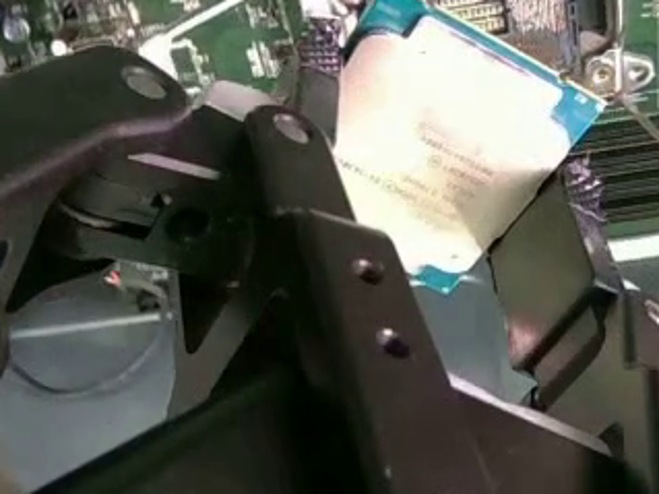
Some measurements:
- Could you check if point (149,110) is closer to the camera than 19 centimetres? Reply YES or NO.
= YES
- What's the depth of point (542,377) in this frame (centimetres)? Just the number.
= 12.9
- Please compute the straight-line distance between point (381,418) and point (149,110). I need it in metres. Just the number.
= 0.051
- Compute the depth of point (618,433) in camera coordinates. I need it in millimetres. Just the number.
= 96
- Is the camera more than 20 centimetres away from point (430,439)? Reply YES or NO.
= NO
